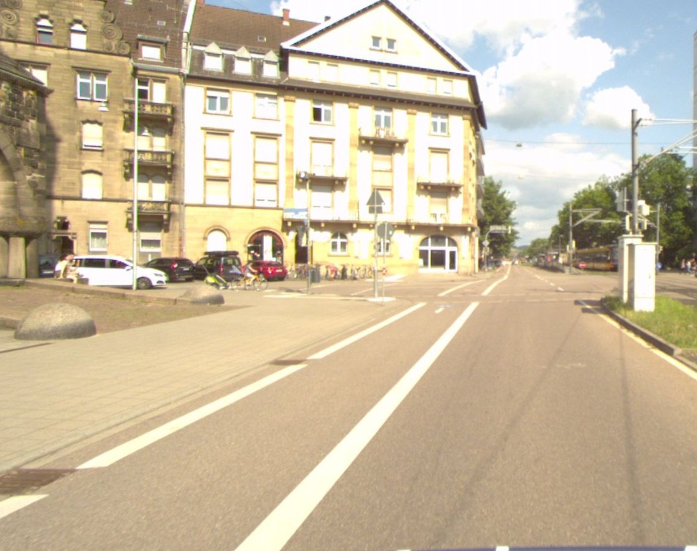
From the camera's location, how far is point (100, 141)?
46.9 meters

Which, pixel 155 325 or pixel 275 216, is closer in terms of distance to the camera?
pixel 155 325

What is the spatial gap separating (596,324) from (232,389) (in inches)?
343

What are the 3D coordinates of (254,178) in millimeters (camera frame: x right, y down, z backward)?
(-6604, -7730, -48132)

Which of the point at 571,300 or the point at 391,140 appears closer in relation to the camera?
the point at 571,300

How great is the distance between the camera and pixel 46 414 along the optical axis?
7549 mm

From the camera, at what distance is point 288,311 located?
747 inches

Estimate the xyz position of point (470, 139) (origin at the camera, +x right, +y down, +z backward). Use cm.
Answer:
(1145, -1246, -5023)

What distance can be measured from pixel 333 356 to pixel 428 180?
40.3 m

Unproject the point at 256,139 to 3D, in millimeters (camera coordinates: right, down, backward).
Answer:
(-6446, -10821, -48029)

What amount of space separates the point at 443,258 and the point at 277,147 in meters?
17.8

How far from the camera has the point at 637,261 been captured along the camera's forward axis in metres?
12.8

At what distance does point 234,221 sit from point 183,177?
4729 mm

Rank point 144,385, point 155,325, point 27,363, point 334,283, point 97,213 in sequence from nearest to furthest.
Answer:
point 144,385
point 27,363
point 155,325
point 334,283
point 97,213

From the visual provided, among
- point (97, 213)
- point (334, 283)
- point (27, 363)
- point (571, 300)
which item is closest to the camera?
point (27, 363)

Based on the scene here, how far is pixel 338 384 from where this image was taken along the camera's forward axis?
833 cm

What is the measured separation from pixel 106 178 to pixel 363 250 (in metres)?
19.0

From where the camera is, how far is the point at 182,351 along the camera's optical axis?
466 inches

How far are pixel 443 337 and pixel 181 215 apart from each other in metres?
38.1

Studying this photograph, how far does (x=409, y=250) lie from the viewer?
1960 inches

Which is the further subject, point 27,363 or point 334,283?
point 334,283

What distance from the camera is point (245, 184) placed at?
4805cm

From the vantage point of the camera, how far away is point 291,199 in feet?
159
